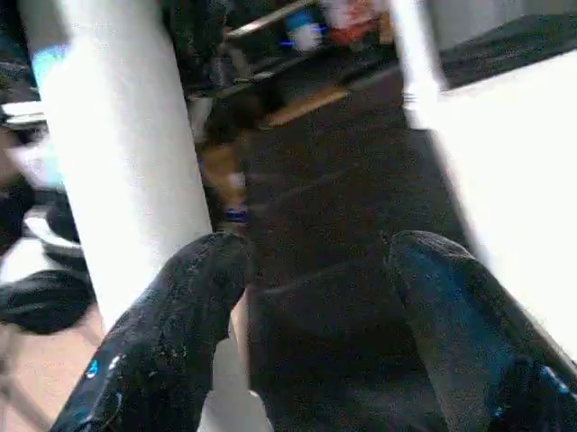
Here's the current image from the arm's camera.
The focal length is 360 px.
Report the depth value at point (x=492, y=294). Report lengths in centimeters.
I'd estimate 7.1 centimeters.

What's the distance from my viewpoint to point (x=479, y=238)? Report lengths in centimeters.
29.7 centimeters.

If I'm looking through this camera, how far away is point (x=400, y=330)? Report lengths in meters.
It's 0.257 meters away.

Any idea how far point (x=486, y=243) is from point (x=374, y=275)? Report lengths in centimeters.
Around 9.4 centimeters, point to point.

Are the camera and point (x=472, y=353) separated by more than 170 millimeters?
no

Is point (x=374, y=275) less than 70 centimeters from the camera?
yes

